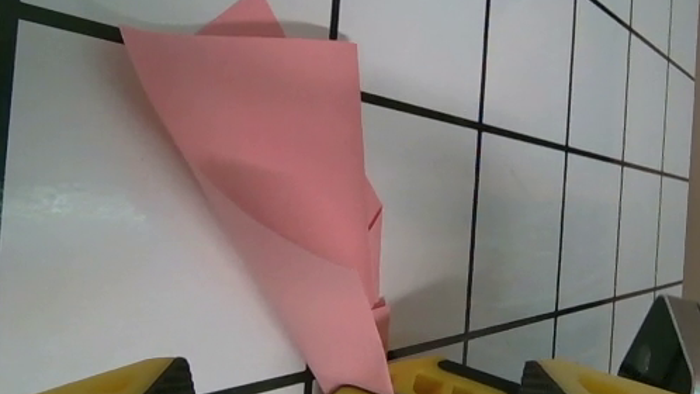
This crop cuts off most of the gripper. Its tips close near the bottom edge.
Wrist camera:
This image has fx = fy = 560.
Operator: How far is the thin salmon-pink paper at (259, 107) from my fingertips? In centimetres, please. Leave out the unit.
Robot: 10.0
